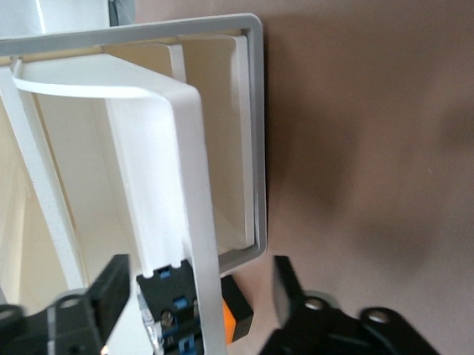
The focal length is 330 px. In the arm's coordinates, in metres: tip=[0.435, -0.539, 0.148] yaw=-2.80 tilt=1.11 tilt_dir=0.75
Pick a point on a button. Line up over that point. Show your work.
Button: pixel (172, 309)
Going straight down, the gripper lands at: (395, 196)
Offset right in the picture ≈ -0.003 m
Offset up in the picture ≈ -0.016 m
Picture right, in the arm's axes = (cos(yaw), sin(yaw)) = (cos(-2.80), sin(-2.80)) = (-0.942, -0.335)
Picture up, in the arm's axes = (-sin(yaw), cos(yaw)) = (0.335, -0.942)
Move = offset right × picture right + offset up × picture up = -0.003 × (-0.942, -0.335) + (-0.016) × (0.335, -0.942) = (-0.003, 0.016) m
Goal = tip + move = (0.435, -0.539) + (-0.003, 0.016) = (0.432, -0.523) m
Length of the move = √((-0.003)² + 0.016²) = 0.016 m
Lined up before moving (within 0.02 m)? 0.016 < 0.02, so yes
